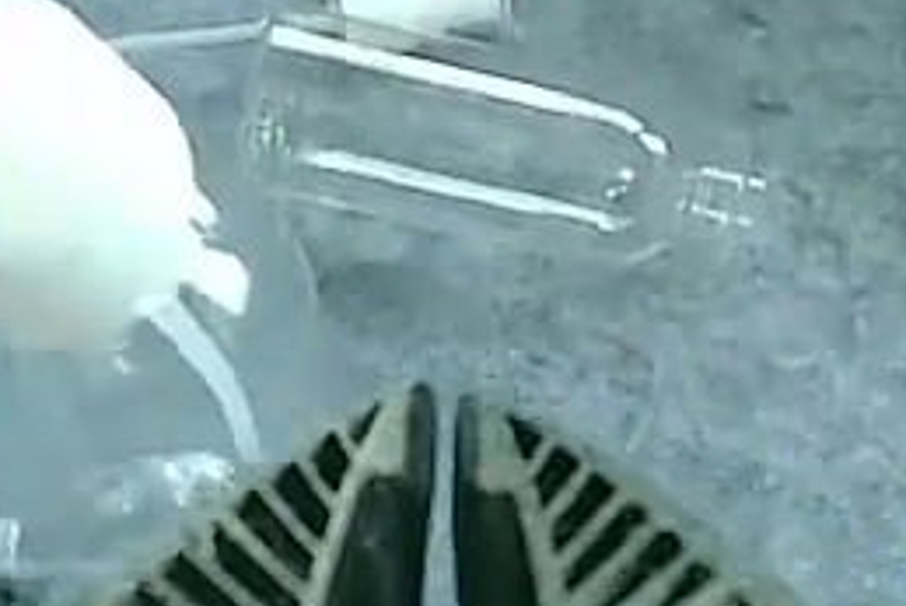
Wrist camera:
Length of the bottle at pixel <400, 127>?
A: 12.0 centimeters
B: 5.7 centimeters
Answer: A: 12.0 centimeters
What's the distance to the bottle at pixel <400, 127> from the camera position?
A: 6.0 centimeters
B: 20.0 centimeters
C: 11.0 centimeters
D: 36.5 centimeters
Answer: D: 36.5 centimeters
